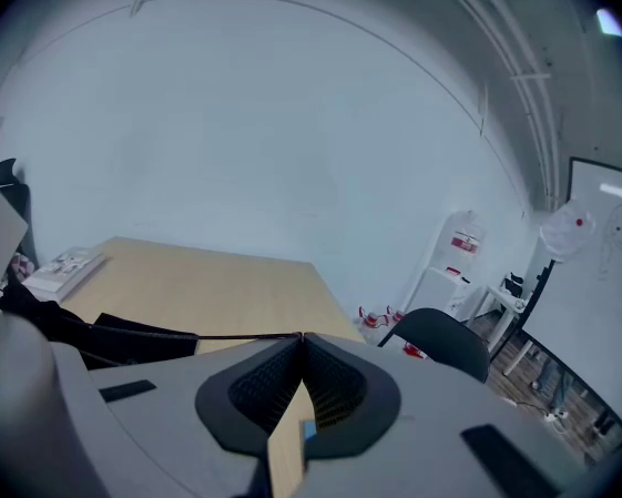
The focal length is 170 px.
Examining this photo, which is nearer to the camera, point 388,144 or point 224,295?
point 224,295

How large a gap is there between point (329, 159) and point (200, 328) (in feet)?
2.50

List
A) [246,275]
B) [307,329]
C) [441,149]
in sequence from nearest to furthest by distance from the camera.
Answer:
[307,329] → [246,275] → [441,149]

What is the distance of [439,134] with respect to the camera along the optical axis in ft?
2.58

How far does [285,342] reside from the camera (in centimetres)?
9.1

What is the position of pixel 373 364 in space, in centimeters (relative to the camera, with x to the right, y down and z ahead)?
(2.8, 5.1, 6.4)

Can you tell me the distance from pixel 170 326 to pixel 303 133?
2.579 ft

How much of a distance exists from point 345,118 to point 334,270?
2.449 ft

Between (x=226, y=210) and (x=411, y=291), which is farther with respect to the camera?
(x=411, y=291)

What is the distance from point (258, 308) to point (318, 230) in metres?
0.48

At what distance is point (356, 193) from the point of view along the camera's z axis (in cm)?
77.5

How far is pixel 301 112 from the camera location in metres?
0.58

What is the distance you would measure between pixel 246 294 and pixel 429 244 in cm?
118.3

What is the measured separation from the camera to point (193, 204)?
59.4 centimetres

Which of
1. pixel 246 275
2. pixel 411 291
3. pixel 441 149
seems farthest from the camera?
pixel 411 291

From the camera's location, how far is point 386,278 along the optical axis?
101.5 centimetres

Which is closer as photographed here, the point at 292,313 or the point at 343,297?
the point at 292,313

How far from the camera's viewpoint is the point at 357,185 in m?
0.76

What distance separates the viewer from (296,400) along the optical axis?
21.8 cm

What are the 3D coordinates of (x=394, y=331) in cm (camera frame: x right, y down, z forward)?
(33.8, 33.3, 60.0)

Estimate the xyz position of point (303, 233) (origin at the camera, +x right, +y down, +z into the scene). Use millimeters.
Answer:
(-36, -72, 769)

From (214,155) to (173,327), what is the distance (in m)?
0.61

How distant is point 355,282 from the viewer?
951 mm
